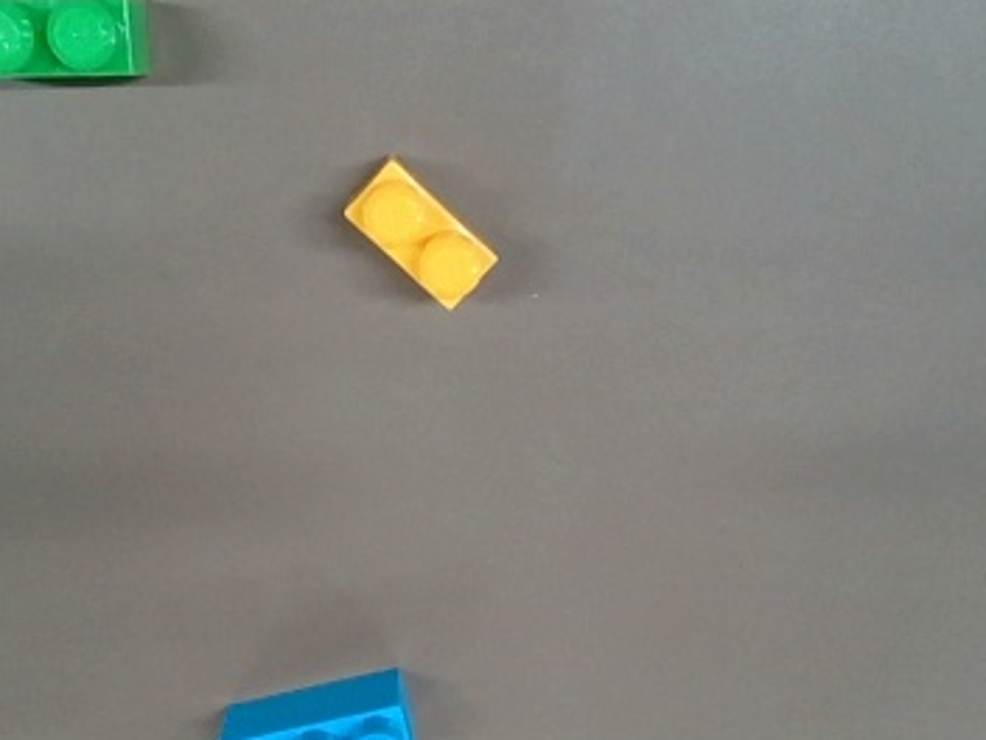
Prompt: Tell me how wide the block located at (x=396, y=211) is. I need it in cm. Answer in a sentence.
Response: I'd estimate 3.1 centimetres.

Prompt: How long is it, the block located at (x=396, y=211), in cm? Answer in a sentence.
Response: I'd say 6.2 centimetres.

